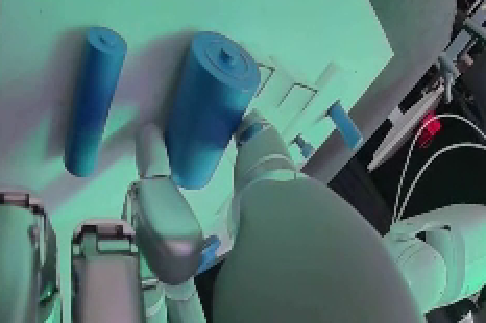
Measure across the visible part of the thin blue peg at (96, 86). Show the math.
True size ≈ 4.8 cm
Edges: (79, 176), (108, 29)
Size in the image = √((108 − 79)² + (176 − 29)²) = 150 px
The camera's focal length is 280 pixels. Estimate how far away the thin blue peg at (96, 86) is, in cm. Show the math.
Distance from the camera = focal length × true size ÷ size in the image = 280 × 4.8 ÷ 150 = 9.0 cm
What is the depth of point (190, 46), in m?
0.109
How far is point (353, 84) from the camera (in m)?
0.278
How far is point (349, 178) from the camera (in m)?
2.105
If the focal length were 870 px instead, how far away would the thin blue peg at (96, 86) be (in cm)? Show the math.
Distance from the camera = focal length × true size ÷ size in the image = 870 × 4.8 ÷ 150 = 27.8 cm
